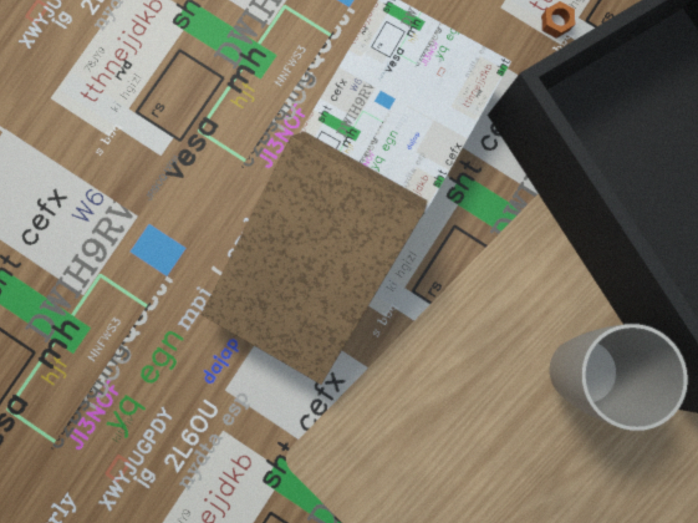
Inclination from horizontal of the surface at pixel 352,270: 24 deg
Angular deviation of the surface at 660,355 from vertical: 3 deg
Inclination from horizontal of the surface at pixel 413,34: 0 deg
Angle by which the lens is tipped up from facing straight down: 7 deg
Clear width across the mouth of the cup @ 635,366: 54 millimetres
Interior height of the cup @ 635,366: 72 millimetres
